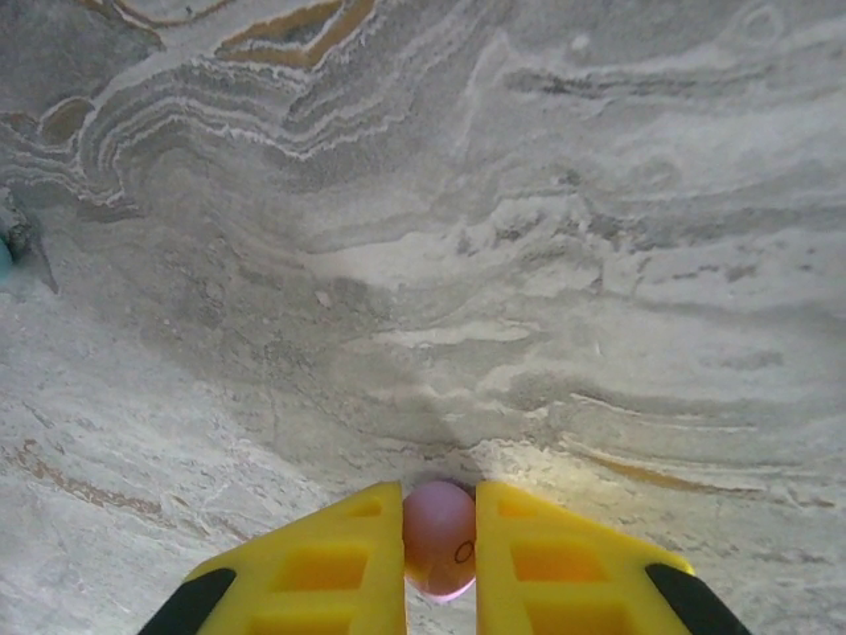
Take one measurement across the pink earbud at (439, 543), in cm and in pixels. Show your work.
Actual size ≈ 2.0 cm
Edge pixels: (439, 480), (439, 601)
Size in the image = 601 - 480 = 121 px
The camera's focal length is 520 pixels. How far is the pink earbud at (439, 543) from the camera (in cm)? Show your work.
Distance from the camera = focal length * actual size / size in the image = 520 * 2.0 / 121 = 8.6 cm
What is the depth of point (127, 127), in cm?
8.7
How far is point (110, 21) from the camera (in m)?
0.079
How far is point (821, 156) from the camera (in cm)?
5.3
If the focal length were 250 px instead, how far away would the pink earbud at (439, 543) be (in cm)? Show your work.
Distance from the camera = focal length * actual size / size in the image = 250 * 2.0 / 121 = 4.1 cm
